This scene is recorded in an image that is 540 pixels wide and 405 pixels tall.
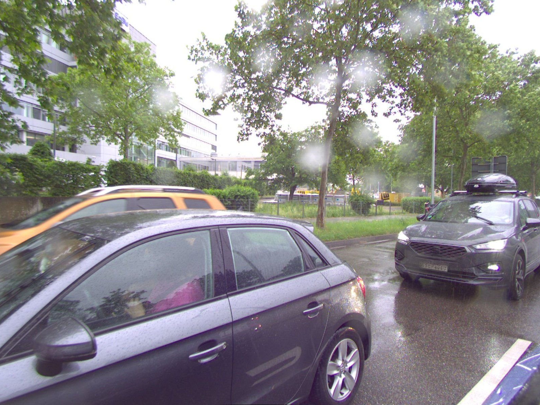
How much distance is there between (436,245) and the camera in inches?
216

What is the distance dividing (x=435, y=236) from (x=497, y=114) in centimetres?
2224

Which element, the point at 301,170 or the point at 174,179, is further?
the point at 301,170

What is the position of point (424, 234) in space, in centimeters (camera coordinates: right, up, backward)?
(257, -51, -570)

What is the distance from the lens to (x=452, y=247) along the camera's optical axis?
5418mm

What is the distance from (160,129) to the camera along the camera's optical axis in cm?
3282

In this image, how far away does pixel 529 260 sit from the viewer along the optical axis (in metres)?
5.67

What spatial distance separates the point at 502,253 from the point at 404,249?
54.2 inches

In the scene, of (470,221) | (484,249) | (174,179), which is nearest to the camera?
(484,249)

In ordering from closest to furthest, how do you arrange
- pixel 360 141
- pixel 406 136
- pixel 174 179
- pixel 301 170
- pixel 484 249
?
pixel 484 249
pixel 360 141
pixel 174 179
pixel 406 136
pixel 301 170

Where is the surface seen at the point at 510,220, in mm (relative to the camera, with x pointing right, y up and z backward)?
(4311, -311, -6177)

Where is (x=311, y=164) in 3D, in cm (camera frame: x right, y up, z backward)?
(420, 368, -3389)

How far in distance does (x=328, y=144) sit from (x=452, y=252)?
41.5ft

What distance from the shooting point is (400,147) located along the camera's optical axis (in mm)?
26261

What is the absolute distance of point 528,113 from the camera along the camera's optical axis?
20748 millimetres

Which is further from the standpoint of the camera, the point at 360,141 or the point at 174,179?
the point at 174,179

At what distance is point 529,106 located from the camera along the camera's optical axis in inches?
773

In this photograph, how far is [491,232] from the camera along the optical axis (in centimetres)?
527

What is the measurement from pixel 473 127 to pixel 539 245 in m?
21.9

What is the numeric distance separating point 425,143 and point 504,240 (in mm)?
20005

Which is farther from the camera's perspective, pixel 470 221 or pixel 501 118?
pixel 501 118

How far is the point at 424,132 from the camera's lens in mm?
24054

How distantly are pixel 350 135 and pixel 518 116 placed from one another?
49.9 ft
